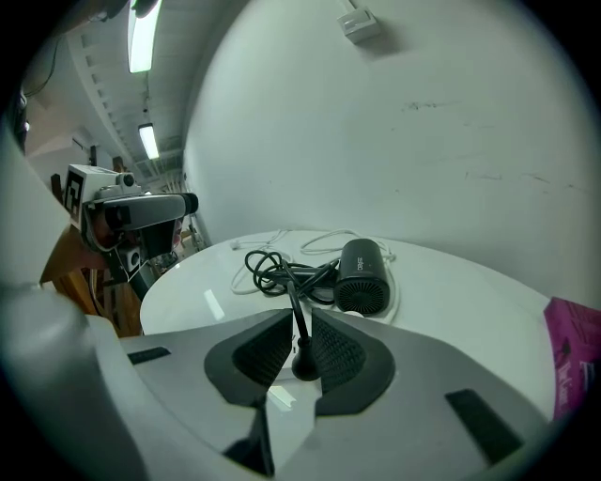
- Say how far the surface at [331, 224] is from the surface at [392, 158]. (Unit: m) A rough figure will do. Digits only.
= 0.27
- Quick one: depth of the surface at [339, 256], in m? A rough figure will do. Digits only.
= 0.33
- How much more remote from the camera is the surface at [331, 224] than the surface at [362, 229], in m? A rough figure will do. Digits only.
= 0.08
